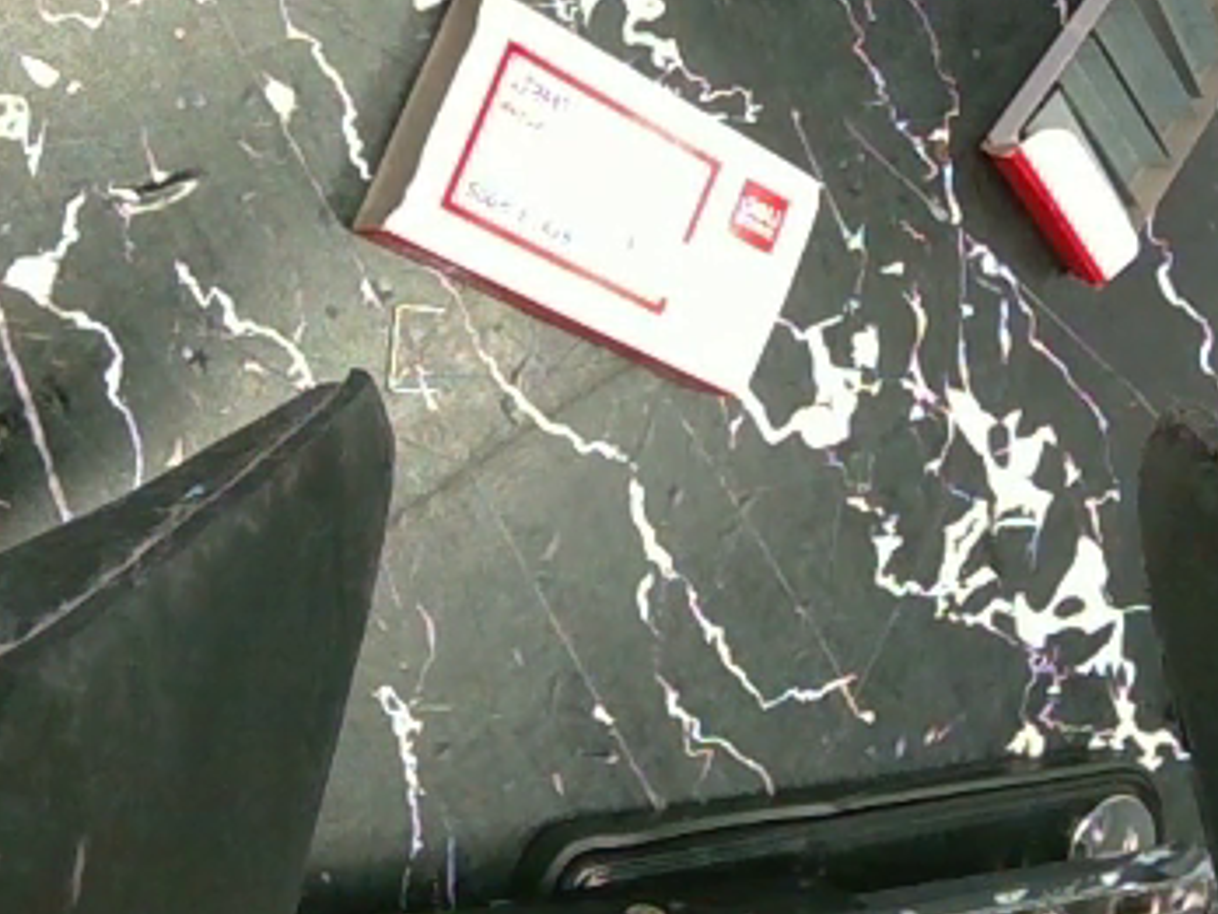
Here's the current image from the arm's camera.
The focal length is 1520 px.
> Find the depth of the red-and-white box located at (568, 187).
0.226 m
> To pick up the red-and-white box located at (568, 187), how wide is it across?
0.039 m
